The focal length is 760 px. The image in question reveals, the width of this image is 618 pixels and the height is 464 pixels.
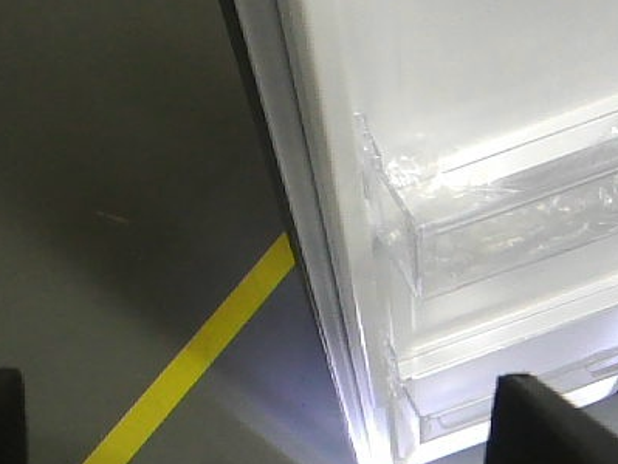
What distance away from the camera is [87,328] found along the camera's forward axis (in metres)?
1.27

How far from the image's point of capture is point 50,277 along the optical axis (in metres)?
1.33

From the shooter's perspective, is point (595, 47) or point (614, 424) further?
point (614, 424)

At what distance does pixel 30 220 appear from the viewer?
1.39 m

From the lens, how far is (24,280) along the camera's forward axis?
132.7 cm

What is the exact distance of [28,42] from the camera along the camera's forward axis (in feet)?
5.42

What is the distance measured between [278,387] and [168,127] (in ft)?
1.88

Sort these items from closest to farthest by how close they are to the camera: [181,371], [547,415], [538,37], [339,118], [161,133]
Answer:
1. [547,415]
2. [339,118]
3. [538,37]
4. [181,371]
5. [161,133]

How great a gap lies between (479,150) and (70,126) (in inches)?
47.02

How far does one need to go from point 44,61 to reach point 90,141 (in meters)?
0.28

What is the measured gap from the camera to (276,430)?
44.94 inches

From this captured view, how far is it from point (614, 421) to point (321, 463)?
1.290 ft

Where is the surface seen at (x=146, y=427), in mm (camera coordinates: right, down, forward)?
(-250, 301, 1171)

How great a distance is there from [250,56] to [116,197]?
43.04 inches

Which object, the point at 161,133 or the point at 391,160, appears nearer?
the point at 391,160

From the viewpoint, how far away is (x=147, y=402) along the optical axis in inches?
46.94

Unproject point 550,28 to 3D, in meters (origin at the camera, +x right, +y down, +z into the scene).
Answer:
(0.125, -0.107, 0.413)

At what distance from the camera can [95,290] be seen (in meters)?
1.31

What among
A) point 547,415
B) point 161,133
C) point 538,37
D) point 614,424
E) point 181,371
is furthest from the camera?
point 161,133

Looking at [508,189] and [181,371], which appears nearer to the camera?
[508,189]

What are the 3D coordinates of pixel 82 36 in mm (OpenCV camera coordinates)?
(-484, -421, 1630)

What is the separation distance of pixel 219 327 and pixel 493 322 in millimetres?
611

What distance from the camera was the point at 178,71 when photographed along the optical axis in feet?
5.06
